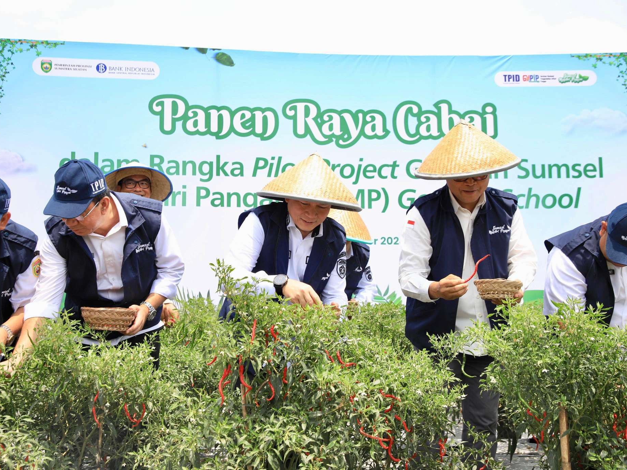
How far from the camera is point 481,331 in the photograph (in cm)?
205

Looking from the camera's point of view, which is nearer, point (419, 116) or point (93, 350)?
point (93, 350)

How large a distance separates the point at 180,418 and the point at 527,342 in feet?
4.28

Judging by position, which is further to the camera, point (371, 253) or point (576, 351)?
point (371, 253)

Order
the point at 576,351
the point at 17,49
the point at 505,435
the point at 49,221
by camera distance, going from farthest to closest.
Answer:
1. the point at 17,49
2. the point at 505,435
3. the point at 49,221
4. the point at 576,351

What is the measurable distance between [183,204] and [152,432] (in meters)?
3.82

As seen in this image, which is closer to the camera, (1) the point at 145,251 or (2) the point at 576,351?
(2) the point at 576,351

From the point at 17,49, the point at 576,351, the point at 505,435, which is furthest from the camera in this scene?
the point at 17,49

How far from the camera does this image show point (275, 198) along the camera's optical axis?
266cm

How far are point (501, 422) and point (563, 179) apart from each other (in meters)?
3.54

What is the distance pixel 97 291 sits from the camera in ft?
8.46

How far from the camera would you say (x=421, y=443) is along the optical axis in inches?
83.5

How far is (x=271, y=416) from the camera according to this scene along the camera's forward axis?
1.76m

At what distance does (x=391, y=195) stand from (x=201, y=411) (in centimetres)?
435

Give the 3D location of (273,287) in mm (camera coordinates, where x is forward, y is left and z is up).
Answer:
(2226, 162, -210)

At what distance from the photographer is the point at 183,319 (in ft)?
5.86

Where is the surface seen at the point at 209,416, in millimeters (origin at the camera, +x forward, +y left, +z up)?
(1829, 342, -600)

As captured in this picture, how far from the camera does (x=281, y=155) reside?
586 cm

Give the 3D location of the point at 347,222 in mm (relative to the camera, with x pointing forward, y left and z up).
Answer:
(4477, -276, 103)

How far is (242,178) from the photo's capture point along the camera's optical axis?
5.78m

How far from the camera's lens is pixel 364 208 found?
590cm

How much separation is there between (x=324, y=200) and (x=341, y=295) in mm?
547

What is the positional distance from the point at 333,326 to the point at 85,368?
0.88 metres
